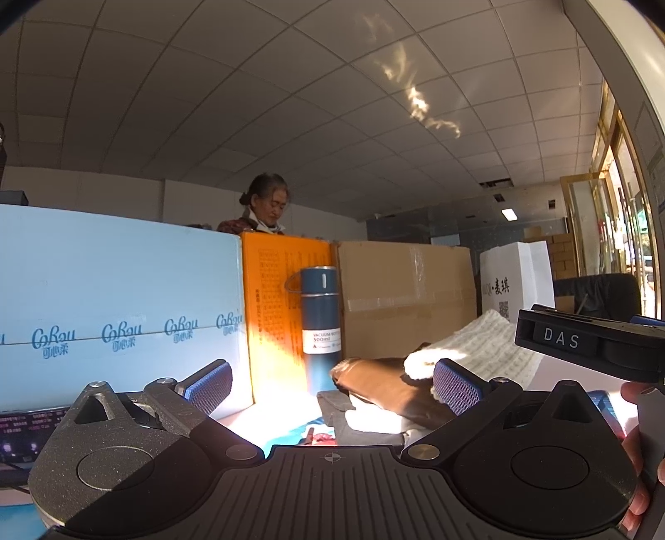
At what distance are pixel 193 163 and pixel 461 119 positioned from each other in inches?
120.33

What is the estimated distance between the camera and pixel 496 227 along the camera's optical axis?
574.3 centimetres

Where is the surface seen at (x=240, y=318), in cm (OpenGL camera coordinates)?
(-14.2, -4.9, -45.4)

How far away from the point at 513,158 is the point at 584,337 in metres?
4.351

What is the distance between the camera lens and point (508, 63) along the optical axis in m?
1.694

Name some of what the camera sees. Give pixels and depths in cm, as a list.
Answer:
- blue vacuum bottle (320,320): 50.2 cm
- brown garment (387,386): 35.8 cm
- light blue carton (116,315): 28.1 cm
- orange box (282,298): 52.4 cm

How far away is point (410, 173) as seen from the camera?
13.238 ft

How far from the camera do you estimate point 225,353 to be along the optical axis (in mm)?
421

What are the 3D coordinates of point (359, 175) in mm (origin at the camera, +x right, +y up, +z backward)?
(361, 1529, -4131)

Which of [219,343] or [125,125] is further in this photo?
[125,125]

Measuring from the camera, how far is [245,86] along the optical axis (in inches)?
81.13

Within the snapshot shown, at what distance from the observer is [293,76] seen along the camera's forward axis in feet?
6.590

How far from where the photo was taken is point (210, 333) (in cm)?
40.0

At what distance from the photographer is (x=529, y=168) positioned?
3.628 m

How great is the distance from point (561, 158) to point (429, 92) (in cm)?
248.5

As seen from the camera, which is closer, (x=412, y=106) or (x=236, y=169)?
(x=412, y=106)

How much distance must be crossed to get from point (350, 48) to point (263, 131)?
4.553ft

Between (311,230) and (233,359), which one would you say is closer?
(233,359)
